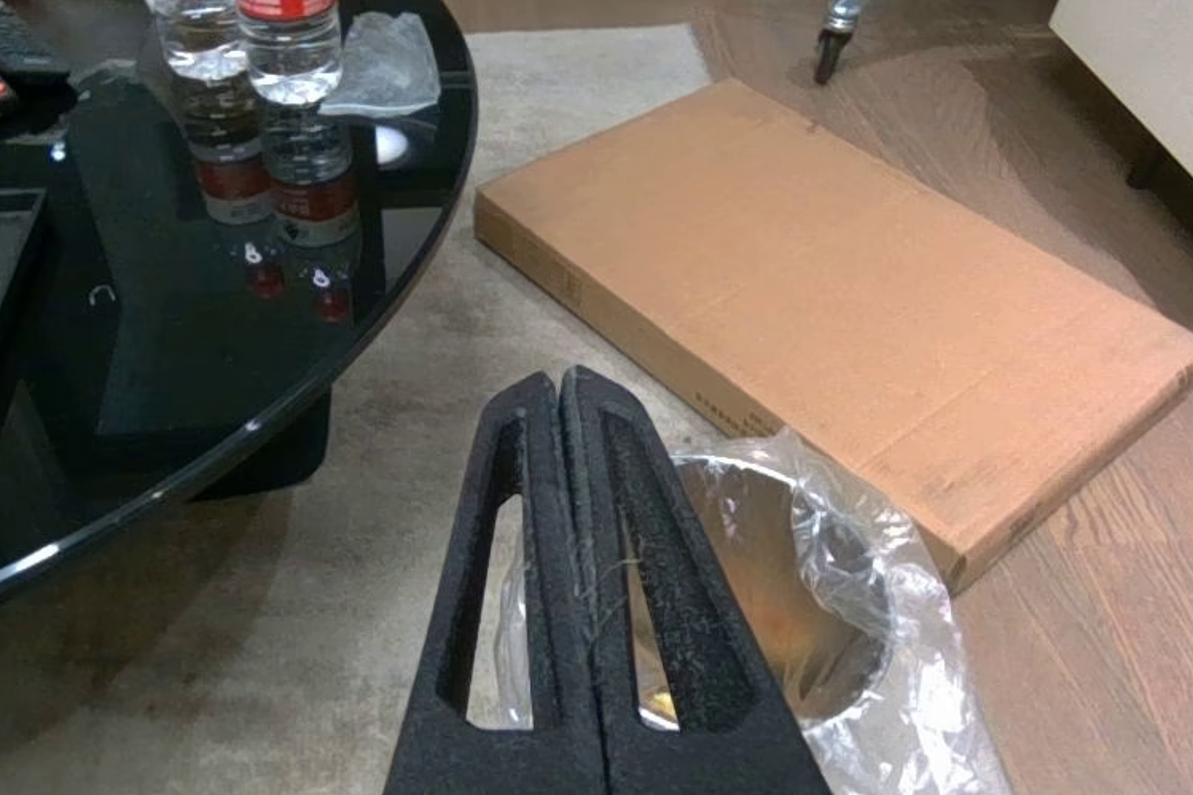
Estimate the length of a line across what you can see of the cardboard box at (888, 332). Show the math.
Actual size ≈ 69.6 cm
Endpoints: (602, 134), (1092, 473)
Apparent size = sqrt((1092 - 602)^2 + (473 - 134)^2) = 596 px
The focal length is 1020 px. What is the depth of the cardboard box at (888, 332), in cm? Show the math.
Depth = focal length * actual size / apparent size = 1020 * 69.6 / 596 = 119.1 cm
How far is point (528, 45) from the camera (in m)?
1.597
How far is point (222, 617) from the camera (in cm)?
92.9
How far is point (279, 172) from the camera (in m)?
0.657
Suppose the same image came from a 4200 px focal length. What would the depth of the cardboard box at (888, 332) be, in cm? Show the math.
Depth = focal length * actual size / apparent size = 4200 * 69.6 / 596 = 490.5 cm
